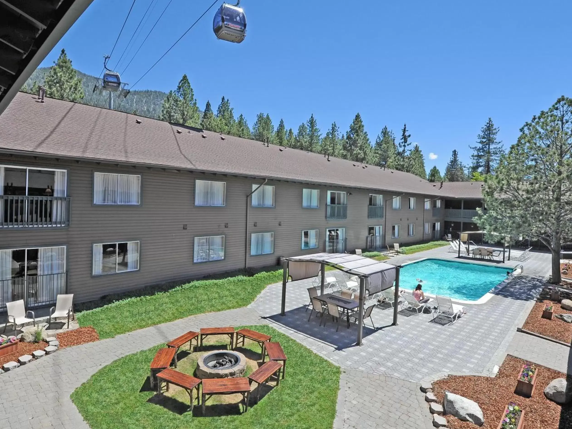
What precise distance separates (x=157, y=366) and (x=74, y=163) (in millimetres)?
8731

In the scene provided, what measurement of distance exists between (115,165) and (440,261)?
2390 cm

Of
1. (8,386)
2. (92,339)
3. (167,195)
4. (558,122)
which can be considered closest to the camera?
(8,386)

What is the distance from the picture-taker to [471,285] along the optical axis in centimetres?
2070

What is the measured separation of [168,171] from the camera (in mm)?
14892

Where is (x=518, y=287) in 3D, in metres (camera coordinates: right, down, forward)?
(12.51, 3.94, 18.01)

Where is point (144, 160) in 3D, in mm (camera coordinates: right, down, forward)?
(-6078, -2313, 13671)

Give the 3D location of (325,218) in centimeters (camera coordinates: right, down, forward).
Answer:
(284, 25, 2378)

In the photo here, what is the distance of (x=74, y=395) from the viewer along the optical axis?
704 cm

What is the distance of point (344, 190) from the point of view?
2530 cm

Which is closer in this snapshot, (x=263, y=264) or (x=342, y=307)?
(x=342, y=307)

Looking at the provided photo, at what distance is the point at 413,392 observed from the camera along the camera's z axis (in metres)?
7.75

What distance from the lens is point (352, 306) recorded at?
39.6ft

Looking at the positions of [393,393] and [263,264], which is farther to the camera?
[263,264]

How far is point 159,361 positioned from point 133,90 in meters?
19.1

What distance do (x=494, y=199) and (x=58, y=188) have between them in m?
22.5

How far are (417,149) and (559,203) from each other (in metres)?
65.8

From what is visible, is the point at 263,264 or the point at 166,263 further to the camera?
the point at 263,264

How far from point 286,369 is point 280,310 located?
491 centimetres

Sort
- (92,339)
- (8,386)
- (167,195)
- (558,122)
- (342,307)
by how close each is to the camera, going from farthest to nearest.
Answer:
(558,122)
(167,195)
(342,307)
(92,339)
(8,386)

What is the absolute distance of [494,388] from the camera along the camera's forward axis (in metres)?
7.96

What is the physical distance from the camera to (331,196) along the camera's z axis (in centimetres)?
2467

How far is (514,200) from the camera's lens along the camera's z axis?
18940 millimetres
